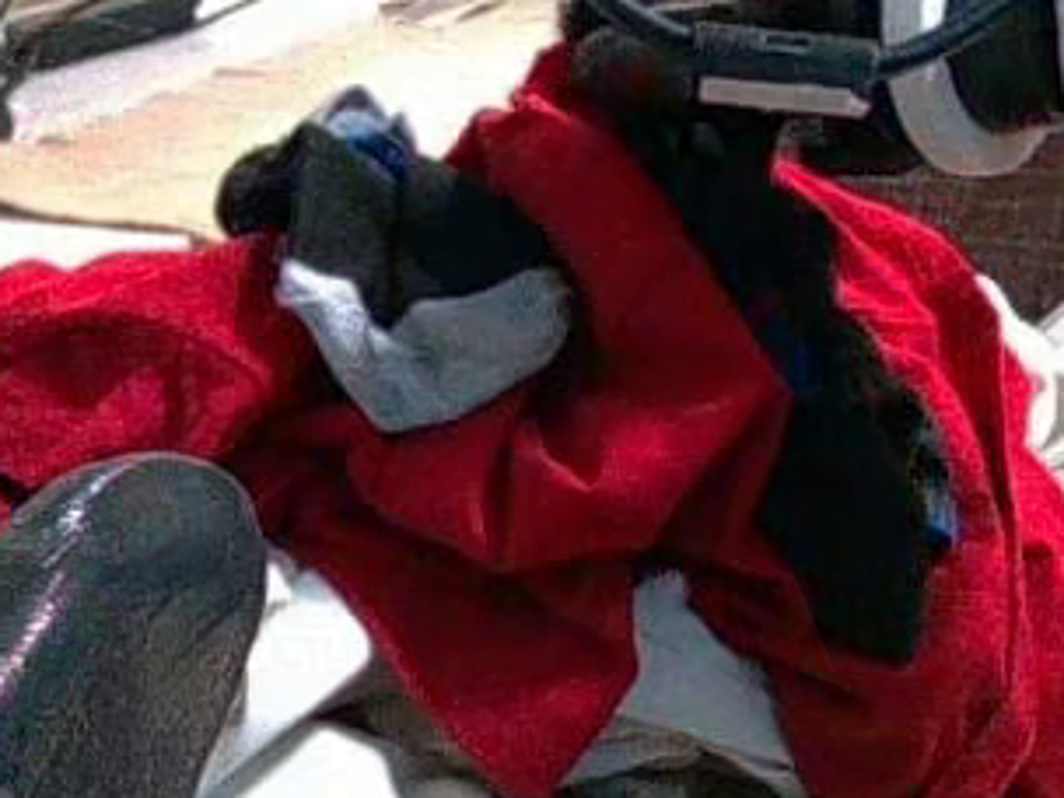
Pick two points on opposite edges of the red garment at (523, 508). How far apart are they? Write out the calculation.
Actual size: about 13.5 cm
Edges: (441, 724), (648, 181)
Size in pixels = sqrt((648 - 441)^2 + (724 - 181)^2) = 581 px
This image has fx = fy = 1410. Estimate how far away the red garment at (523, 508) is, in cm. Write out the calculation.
Depth = focal length * actual size / size in pixels = 1410 * 13.5 / 581 = 32.8 cm
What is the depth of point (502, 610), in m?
0.315
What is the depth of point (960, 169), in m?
0.312
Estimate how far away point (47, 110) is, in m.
0.854
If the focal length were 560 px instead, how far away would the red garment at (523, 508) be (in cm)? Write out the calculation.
Depth = focal length * actual size / size in pixels = 560 * 13.5 / 581 = 13.0 cm
